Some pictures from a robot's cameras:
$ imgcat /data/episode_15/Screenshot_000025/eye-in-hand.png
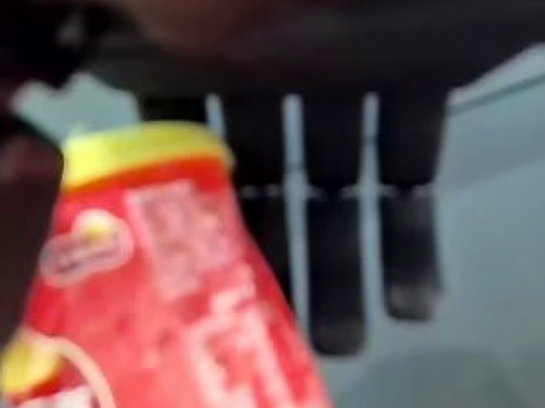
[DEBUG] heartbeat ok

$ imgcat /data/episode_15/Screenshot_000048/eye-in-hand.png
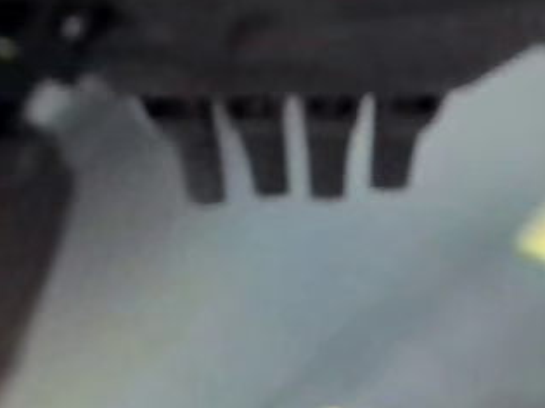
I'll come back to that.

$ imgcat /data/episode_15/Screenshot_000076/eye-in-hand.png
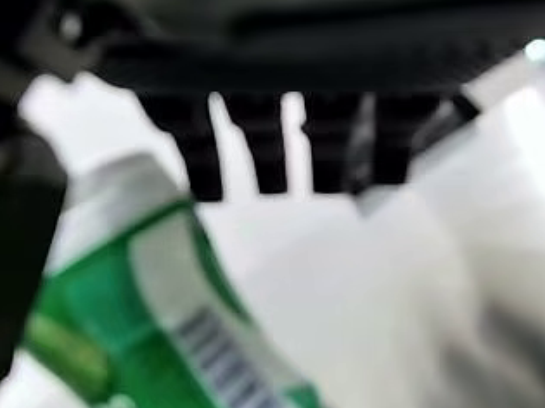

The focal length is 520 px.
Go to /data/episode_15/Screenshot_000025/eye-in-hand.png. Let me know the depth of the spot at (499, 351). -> 25.6 cm
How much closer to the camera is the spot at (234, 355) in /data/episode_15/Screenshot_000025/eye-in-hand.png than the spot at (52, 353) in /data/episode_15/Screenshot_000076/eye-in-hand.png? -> 3.7 cm
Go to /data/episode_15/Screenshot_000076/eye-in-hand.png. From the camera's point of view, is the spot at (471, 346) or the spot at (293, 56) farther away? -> The spot at (471, 346)
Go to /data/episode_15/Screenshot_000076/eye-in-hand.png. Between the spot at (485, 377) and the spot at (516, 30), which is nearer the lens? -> The spot at (516, 30)
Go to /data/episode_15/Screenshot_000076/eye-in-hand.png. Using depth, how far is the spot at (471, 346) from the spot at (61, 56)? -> 13.7 cm
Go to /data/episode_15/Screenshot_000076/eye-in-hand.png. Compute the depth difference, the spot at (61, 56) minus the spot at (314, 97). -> -3.8 cm
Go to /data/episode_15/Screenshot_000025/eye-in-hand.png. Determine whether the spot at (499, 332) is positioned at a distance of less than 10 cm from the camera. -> Nope
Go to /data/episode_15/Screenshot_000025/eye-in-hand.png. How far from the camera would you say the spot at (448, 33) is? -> 6.1 cm
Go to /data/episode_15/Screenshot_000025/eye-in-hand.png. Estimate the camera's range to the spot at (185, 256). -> 7.7 cm
